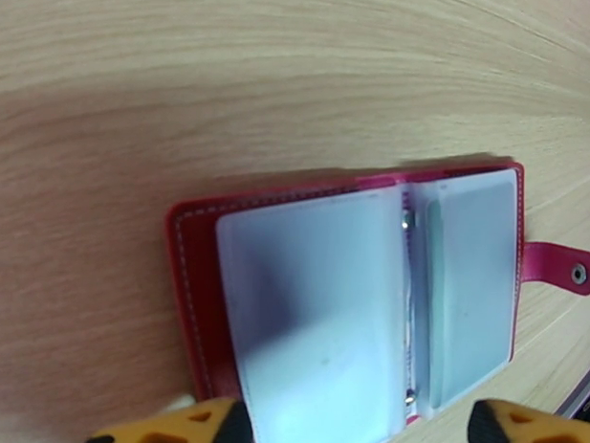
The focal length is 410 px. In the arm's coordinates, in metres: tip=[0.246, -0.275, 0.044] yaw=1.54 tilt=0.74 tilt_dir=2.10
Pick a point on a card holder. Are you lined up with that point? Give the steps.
Card holder: pixel (349, 305)
Going straight down, the gripper lands at: (305, 380)
Offset right in the image ≈ 0.015 m
Offset up in the image ≈ 0.020 m
Image right, in the arm's axes = (cos(yaw), sin(yaw)) = (cos(1.54), sin(1.54)) = (0.031, 1.000)
Image up, in the arm's axes = (-sin(yaw), cos(yaw)) = (-1.000, 0.031)
Move = offset right × image right + offset up × image up = 0.015 × (0.031, 1.000) + 0.020 × (-1.000, 0.031) = (-0.020, 0.016) m
Goal = tip + move = (0.246, -0.275) + (-0.020, 0.016) = (0.226, -0.259) m
Distance to move = √((-0.020)² + 0.016²) = 0.026 m
Lined up (within 0.02 m)? 0.026 ≥ 0.02, so no
